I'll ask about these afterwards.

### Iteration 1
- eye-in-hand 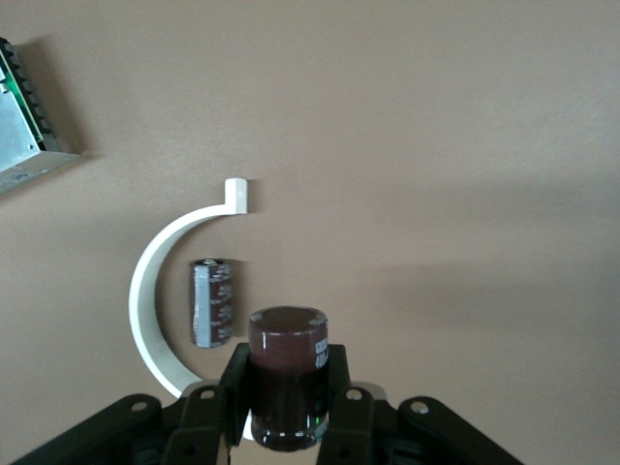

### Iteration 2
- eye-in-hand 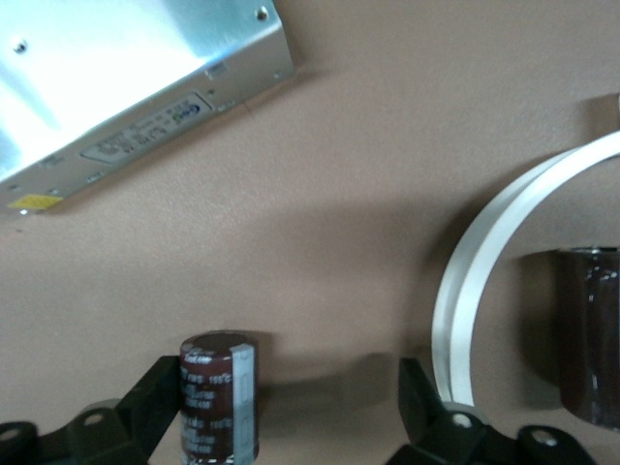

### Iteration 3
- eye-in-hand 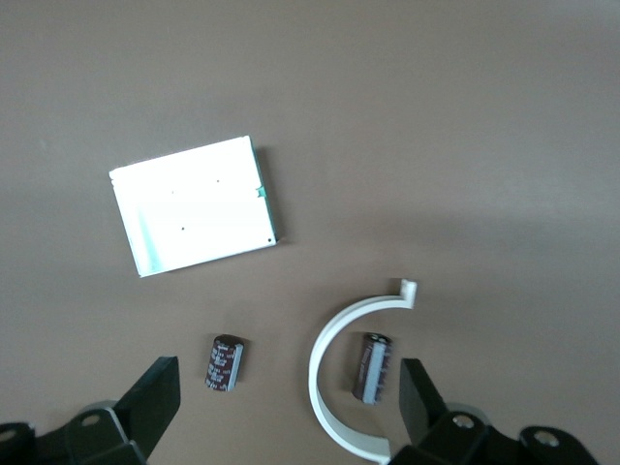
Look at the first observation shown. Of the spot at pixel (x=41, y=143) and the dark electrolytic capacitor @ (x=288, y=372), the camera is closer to the dark electrolytic capacitor @ (x=288, y=372).
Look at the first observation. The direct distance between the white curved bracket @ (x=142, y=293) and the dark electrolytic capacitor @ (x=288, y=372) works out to 197 mm.
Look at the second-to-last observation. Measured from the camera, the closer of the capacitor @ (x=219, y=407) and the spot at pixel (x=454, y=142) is the capacitor @ (x=219, y=407).
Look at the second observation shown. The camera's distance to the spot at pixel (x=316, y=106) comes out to 155 mm.
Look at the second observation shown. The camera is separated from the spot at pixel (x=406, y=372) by 136 mm.
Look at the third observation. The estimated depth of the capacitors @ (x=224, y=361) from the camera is 358 mm.
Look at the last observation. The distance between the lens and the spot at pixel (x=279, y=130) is 365 mm.
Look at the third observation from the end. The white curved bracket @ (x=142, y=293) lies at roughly 287 mm from the camera.
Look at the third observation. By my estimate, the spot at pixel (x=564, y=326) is 382 mm from the camera.
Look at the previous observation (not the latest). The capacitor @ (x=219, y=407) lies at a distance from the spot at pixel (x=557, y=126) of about 169 mm.
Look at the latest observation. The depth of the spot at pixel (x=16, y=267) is 380 mm.
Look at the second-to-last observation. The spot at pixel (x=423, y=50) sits 152 mm from the camera.
